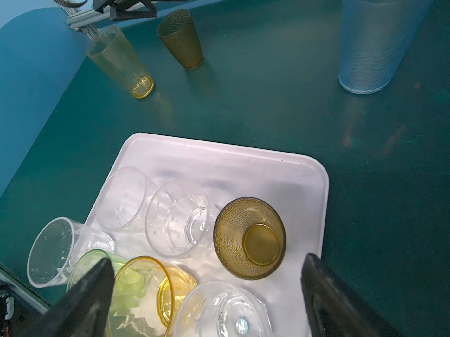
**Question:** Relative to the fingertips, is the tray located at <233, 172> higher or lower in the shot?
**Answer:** higher

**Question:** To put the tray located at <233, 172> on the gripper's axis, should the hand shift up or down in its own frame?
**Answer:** down

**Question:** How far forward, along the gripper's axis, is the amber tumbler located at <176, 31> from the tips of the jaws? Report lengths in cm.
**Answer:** 42.4 cm

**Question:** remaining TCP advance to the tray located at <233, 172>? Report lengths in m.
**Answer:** 0.224 m

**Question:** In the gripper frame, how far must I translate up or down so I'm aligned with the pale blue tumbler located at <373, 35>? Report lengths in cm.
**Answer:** up 8.3 cm

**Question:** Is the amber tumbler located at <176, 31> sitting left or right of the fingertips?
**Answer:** left

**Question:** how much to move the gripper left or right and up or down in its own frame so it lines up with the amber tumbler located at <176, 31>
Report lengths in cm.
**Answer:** left 4.8 cm, then up 8.7 cm

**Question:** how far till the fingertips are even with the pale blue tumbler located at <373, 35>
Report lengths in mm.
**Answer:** 207 mm

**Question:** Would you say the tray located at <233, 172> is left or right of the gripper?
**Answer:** right

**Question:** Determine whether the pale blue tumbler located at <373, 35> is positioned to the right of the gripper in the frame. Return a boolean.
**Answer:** true

